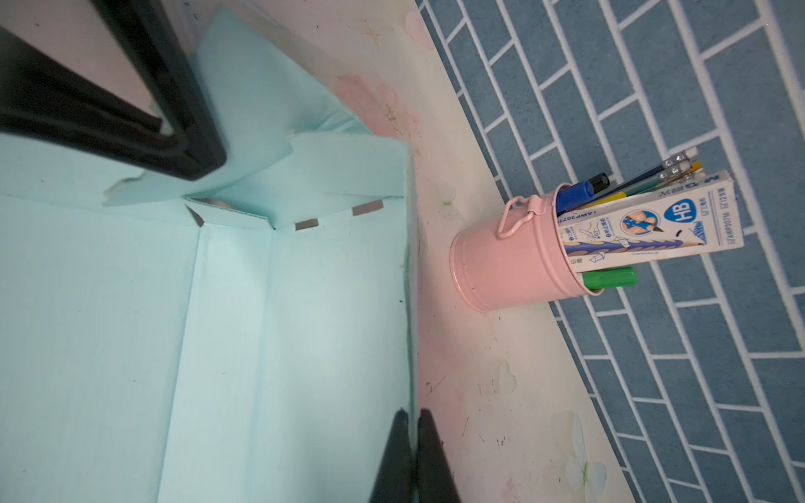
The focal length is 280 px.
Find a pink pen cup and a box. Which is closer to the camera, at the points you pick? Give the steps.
Pink pen cup: at (510, 264), depth ≈ 25.8 cm
Box: at (677, 221), depth ≈ 20.3 cm
Depths: 20.3 < 25.8
Closer: box
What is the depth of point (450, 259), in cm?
31.4
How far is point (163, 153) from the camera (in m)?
0.083
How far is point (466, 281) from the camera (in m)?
0.298
